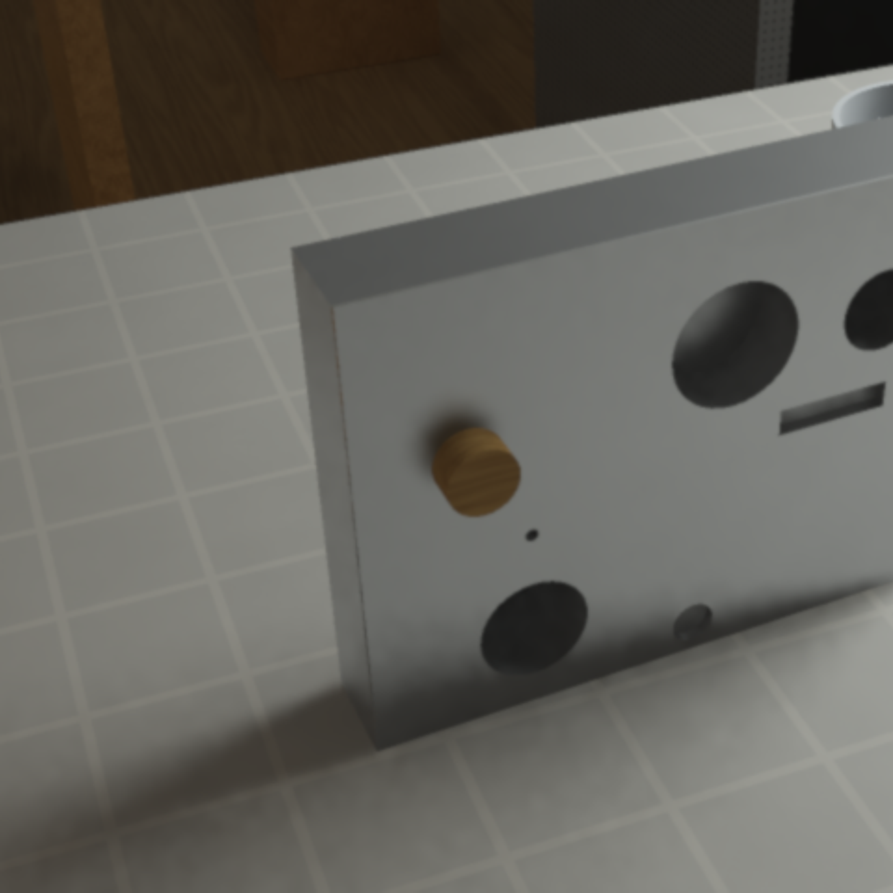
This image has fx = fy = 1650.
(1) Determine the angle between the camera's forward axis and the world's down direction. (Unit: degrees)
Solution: 55
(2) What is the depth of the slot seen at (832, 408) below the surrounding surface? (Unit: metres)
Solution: 0.005
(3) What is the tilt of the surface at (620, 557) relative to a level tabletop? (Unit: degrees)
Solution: 90
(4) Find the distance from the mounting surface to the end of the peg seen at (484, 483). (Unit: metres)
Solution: 0.012
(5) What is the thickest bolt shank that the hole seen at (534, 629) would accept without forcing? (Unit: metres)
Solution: 0.039
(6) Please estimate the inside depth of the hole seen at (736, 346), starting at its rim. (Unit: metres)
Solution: 0.023
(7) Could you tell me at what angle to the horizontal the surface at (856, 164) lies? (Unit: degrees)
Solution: 0
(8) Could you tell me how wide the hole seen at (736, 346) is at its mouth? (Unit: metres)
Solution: 0.046
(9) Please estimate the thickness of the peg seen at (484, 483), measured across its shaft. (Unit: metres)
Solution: 0.024
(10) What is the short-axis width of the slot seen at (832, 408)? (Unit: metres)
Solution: 0.010
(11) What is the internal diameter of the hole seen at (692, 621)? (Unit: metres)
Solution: 0.016
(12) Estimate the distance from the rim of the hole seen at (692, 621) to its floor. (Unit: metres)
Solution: 0.004
